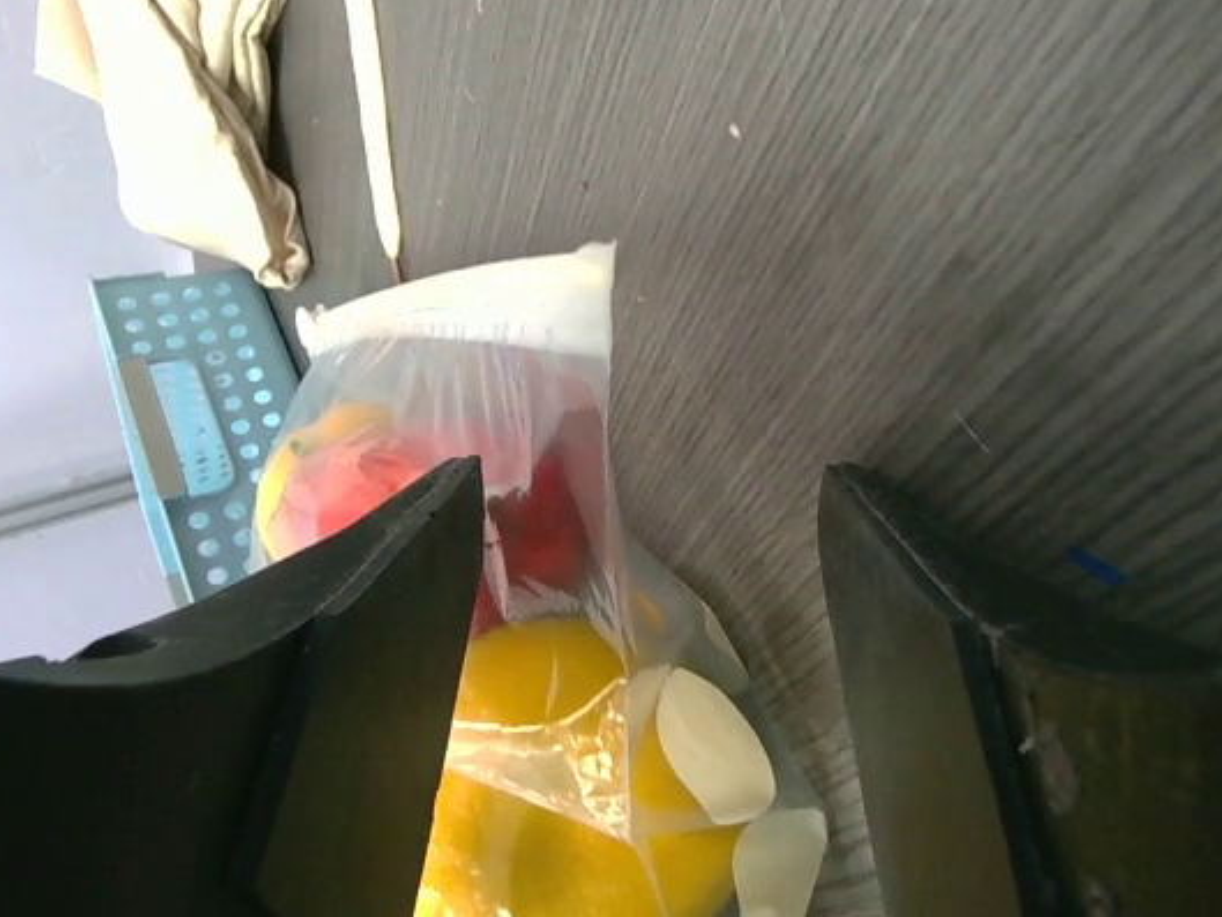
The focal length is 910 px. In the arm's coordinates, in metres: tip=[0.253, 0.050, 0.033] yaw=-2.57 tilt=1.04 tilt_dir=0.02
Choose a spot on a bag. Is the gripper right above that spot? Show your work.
Bag: at (620, 779)
Spot straight below the gripper: (777, 437)
Gap right in the picture ≈ 0.009 m (as if seen from straight overhead; perspective puts the point's pixel left of the landing spot)
Gap up in the picture ≈ -0.051 m
Picture right, in the arm's axes = (cos(yaw), sin(yaw)) = (cos(-2.57), sin(-2.57)) = (-0.841, -0.541)
Picture up, in the arm's axes = (-sin(yaw), cos(yaw)) = (0.541, -0.841)
Move = gap right · picture right + gap up · picture up = 0.009 · (-0.841, -0.541) + (-0.051) · (0.541, -0.841) = (-0.035, 0.038) m
New position = tip + move = (0.253, 0.050) + (-0.035, 0.038) = (0.218, 0.088) m
Length of the move = √((-0.035)² + 0.038²) = 0.052 m
Lined up (within 0.02 m)? 0.052 ≥ 0.02, so no
